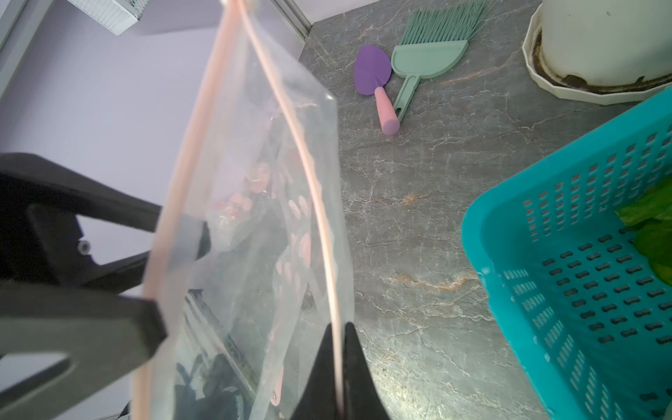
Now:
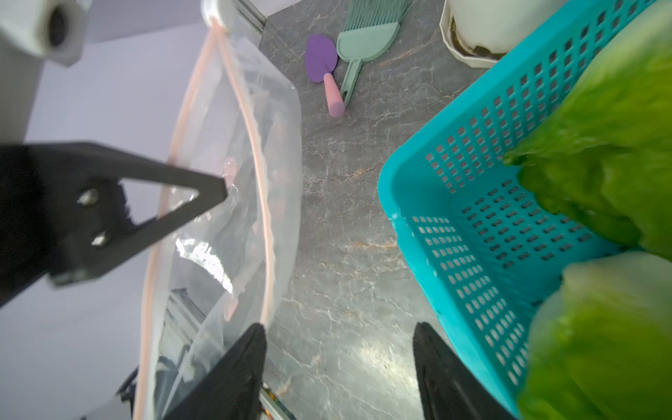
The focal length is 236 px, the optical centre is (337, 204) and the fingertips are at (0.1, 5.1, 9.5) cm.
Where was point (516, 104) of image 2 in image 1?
[650, 153]
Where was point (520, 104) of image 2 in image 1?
[654, 153]
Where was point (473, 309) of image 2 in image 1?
[591, 408]
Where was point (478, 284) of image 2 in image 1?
[580, 365]
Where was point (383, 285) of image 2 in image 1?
[433, 332]
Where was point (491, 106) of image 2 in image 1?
[621, 153]
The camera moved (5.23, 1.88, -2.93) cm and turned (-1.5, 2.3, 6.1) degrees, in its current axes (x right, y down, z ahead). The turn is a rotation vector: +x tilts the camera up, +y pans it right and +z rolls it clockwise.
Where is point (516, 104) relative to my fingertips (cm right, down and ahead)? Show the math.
Same point in image 1: (650, 153)
Lens distortion: small
Without the rotation = (650, 153) rotated by (1.5, -2.3, -6.1) degrees = (620, 118)
Shift in x = 620 − 516 = 104 px
Pixels from centre = 620 − 337 = 283 px
Depth = (focal length × move right − pixels from centre × move ahead) / shift = (236 × 5.23 − 283 × (-2.93)) / 104 = (1234.28 − (-829.19)) / 104 = 2063.47 / 104 = 19.8 cm
Right of the camera ≈ 15.1 cm
Down from the camera ≈ -7.8 cm
Offset = (right, down, depth) − fingertips = (15.1, -7.8, 19.8) − (0.1, 5.1, 9.5) = (15.0, -12.9, 10.3) cm
Between the fingers? no
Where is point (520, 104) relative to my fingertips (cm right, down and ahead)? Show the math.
Same point in image 1: (654, 153)
Lens distortion: small
Without the rotation = (654, 153) rotated by (1.5, -2.3, -6.1) degrees = (624, 118)
Shift in x = 624 − 520 = 104 px
Pixels from centre = 624 − 337 = 287 px
Depth = (focal length × move right − pixels from centre × move ahead) / shift = (236 × 5.23 − 287 × (-2.93)) / 104 = (1234.28 − (-840.91)) / 104 = 2075.19 / 104 = 20.0 cm
Right of the camera ≈ 15.6 cm
Down from the camera ≈ -7.9 cm
Offset = (right, down, depth) − fingertips = (15.6, -7.9, 20.0) − (0.1, 5.1, 9.5) = (15.5, -13.0, 10.5) cm
Between the fingers? no
